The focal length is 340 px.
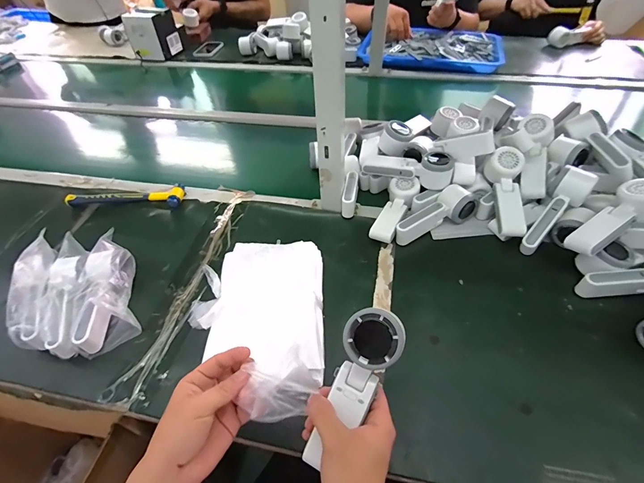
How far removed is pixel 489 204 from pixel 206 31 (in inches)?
54.83

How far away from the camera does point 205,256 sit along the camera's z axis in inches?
23.83

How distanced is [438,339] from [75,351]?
0.52 meters

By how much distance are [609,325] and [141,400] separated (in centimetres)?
66.7

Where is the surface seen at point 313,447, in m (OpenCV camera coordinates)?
(-0.009, 0.202, 0.331)

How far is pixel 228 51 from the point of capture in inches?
51.81

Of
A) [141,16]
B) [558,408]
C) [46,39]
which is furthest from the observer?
[46,39]

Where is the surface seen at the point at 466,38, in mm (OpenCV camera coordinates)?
(516, -723, 1207)

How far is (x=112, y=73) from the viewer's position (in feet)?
5.04

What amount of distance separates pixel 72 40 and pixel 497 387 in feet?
6.44

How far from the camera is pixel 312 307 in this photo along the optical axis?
0.49 meters

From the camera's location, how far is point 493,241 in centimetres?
60.8

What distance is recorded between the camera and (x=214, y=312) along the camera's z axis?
18.36 inches

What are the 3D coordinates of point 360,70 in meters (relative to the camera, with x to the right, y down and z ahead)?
(0.127, -0.566, 1.125)

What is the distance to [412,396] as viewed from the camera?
17.37 inches

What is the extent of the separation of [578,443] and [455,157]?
0.46 meters

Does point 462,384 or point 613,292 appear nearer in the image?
point 462,384

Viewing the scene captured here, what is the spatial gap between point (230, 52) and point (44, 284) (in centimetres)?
111.2

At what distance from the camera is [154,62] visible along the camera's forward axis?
124.3 cm

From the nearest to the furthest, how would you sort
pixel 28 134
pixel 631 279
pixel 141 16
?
pixel 631 279 < pixel 141 16 < pixel 28 134

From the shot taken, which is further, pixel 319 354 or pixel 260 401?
pixel 319 354

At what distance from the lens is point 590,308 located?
514 mm

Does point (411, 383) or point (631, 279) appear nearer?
point (411, 383)
